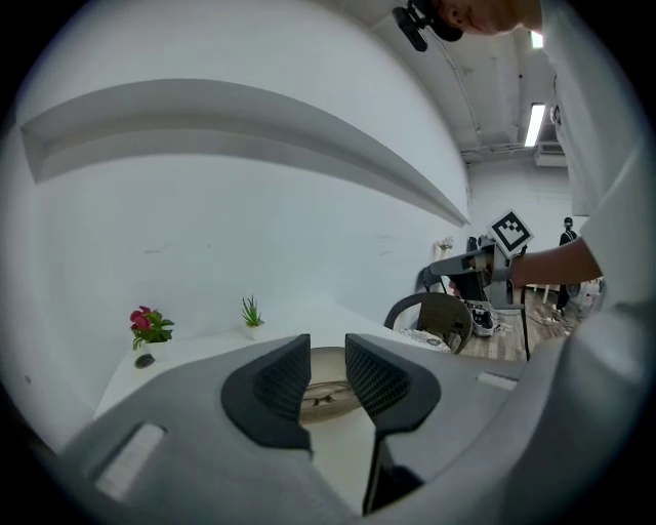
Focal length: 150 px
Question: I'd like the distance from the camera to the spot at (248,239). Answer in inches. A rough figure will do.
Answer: 19 inches.

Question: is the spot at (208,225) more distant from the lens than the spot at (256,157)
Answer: No.

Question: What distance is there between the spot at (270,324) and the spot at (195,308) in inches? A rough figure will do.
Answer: 10 inches.

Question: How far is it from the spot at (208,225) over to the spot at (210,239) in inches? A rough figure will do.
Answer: 2 inches.

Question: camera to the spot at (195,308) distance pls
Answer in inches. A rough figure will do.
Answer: 15 inches.

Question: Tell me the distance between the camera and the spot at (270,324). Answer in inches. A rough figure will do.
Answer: 20 inches.

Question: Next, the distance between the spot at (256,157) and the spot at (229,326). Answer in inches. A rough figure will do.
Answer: 23 inches.

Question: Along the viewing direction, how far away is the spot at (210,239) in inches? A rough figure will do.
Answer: 16 inches.

